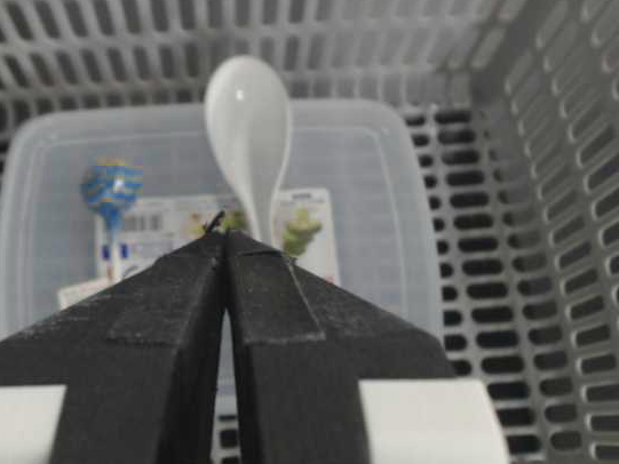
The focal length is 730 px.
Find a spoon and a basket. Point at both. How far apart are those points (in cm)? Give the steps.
Spoon: at (246, 97), depth ~ 35.7 cm
Basket: at (487, 42), depth ~ 44.9 cm
Difference across the image ~ 15.8 cm
Depth difference = 44.9 - 35.7 = 9.2 cm
Total distance = sqrt(difference across the image**2 + depth difference**2) = sqrt(15.8**2 + 9.2**2) = 18.3 cm
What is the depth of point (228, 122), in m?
0.356
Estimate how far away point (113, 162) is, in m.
0.340
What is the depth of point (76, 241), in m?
0.349
